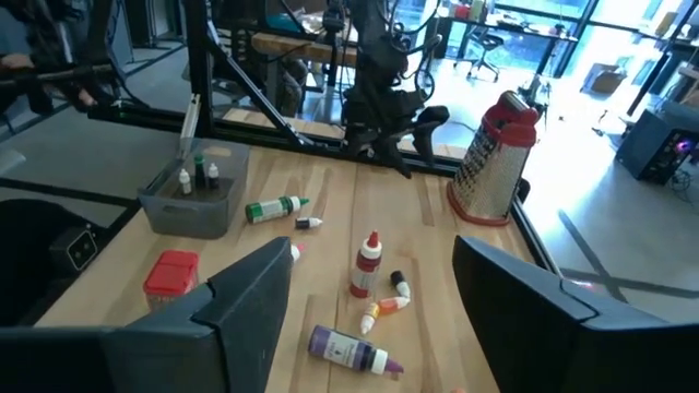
In the wrist cam view, is the red-lidded tin located at x=173, y=277 up or down from where the gripper points, and by how much?

Down by 18.3 centimetres.

Could you tell me how far to the left or right the red-lidded tin located at x=173, y=277 is from the fingers?

Left by 21.5 centimetres.

What distance along the pointing axis separates the jaws from the red-lidded tin located at x=173, y=277?

~25.7 centimetres.

